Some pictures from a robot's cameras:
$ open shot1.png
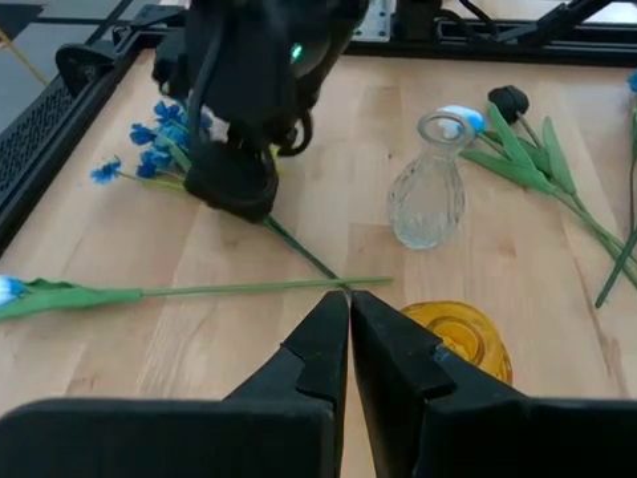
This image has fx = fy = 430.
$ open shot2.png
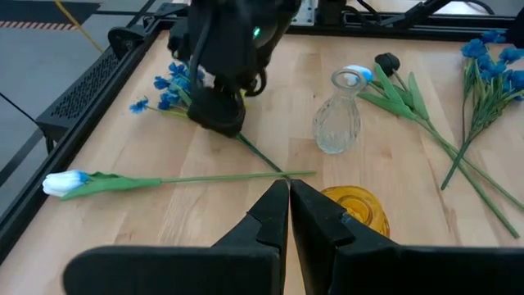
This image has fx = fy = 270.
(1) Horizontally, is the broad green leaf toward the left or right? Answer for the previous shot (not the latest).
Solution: Right.
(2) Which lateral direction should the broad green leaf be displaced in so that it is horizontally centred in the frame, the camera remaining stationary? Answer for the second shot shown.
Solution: Left.
